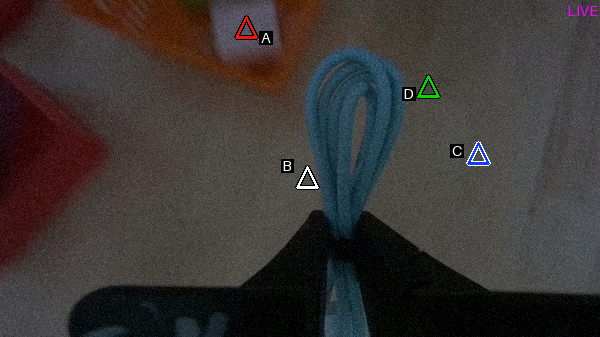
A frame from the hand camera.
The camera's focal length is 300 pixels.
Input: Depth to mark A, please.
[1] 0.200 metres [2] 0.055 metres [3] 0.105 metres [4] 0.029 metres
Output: [1]
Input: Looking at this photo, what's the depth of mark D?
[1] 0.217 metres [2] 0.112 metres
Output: [1]
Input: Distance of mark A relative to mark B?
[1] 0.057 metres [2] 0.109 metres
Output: [2]
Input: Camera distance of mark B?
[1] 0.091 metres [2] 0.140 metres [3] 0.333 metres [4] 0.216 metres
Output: [4]
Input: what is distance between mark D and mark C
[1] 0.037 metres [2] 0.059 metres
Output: [2]
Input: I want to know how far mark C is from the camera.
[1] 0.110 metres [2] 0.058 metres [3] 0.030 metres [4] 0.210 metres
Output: [4]
